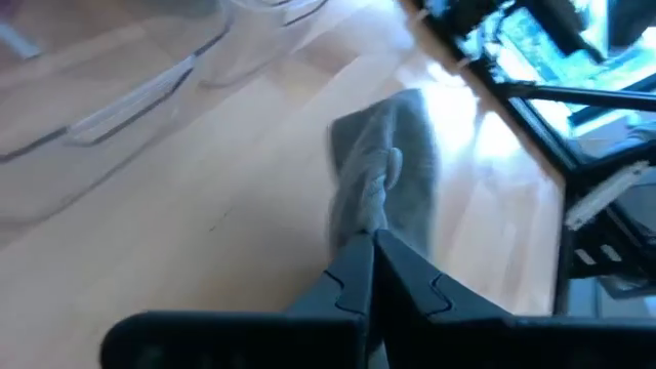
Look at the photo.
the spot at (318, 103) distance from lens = 35.9 centimetres
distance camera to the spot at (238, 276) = 25.0 centimetres
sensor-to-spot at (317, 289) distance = 6.5 centimetres
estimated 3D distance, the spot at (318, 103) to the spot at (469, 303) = 32.2 centimetres
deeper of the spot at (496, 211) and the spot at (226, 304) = the spot at (496, 211)
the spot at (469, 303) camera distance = 6.0 centimetres
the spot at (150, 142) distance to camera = 25.0 centimetres
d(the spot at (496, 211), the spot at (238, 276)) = 37.9 centimetres
